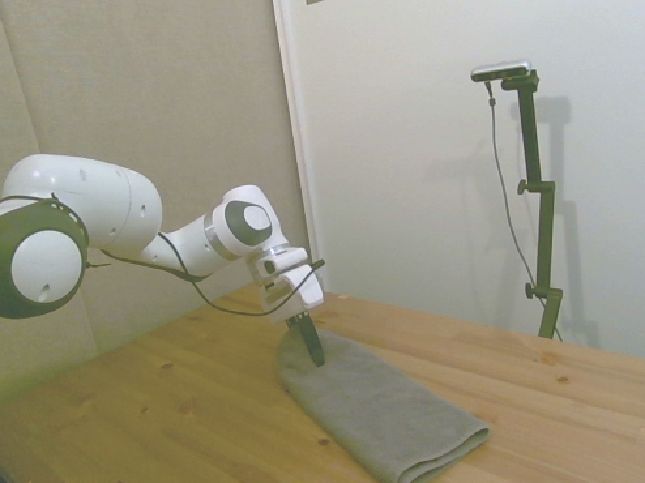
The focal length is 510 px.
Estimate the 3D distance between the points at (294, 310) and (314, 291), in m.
0.07
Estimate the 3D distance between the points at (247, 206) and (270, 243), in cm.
9.2
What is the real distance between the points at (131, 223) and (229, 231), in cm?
20.7
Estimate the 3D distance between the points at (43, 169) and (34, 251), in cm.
12.7
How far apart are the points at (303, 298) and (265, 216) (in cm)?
15.7
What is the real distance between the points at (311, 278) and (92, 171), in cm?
39.1
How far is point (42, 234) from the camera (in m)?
0.48
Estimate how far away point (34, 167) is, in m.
0.55
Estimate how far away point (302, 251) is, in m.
0.89
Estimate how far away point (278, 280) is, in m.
0.89
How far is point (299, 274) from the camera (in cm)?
86.1
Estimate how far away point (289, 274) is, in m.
0.86
